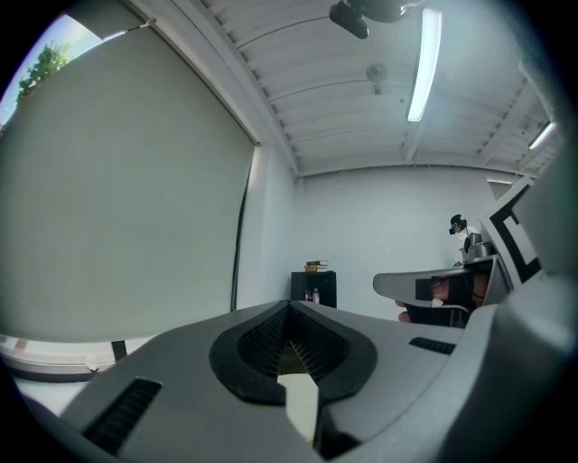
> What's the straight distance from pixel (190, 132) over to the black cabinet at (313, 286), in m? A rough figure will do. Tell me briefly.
The Euclidean distance from pixel (190, 132) to the black cabinet at (313, 286) measures 1.9 m.
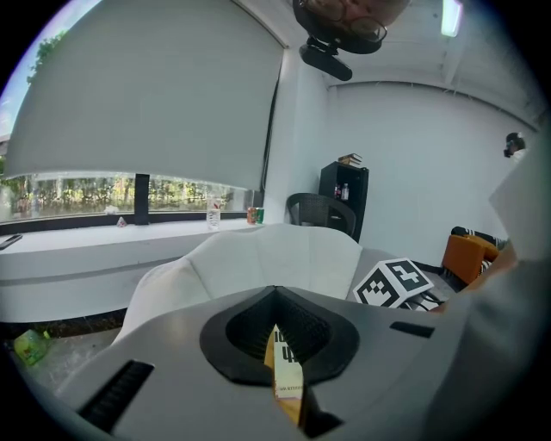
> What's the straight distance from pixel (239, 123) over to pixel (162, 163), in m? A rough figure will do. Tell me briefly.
The Euclidean distance from pixel (239, 123) to pixel (162, 163) measures 0.6 m.
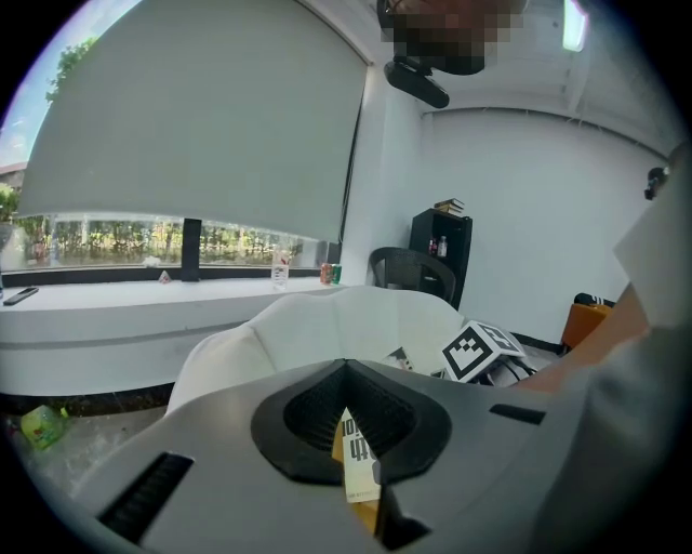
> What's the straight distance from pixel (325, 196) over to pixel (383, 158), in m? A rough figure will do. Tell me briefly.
The Euclidean distance from pixel (325, 196) to pixel (383, 158) measures 0.5 m.
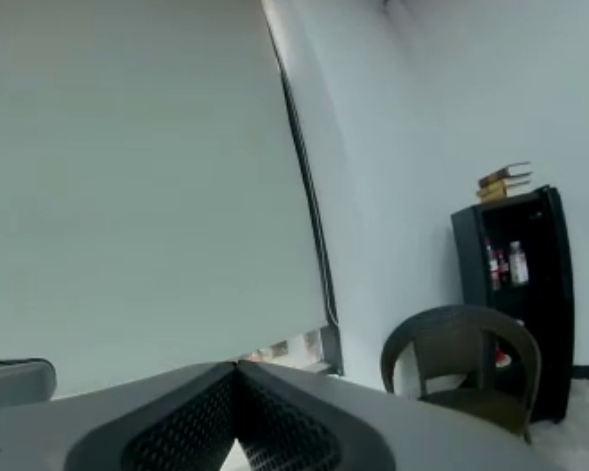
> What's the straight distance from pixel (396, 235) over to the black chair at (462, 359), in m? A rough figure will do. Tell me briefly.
The Euclidean distance from pixel (396, 235) to the black chair at (462, 359) measures 0.6 m.
